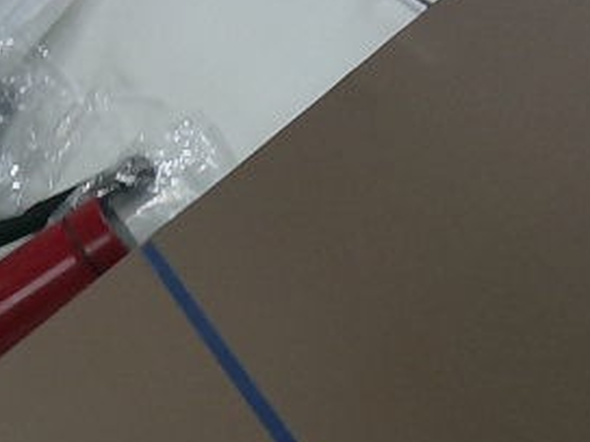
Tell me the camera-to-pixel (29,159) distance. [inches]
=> 33.4 in
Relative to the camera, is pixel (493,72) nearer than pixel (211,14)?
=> Yes
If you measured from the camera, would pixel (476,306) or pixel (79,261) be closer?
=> Pixel (476,306)
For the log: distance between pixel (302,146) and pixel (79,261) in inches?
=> 7.8 in
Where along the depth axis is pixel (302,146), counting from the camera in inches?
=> 24.8 in
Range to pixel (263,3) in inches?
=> 34.3 in
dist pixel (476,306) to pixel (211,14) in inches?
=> 17.9 in
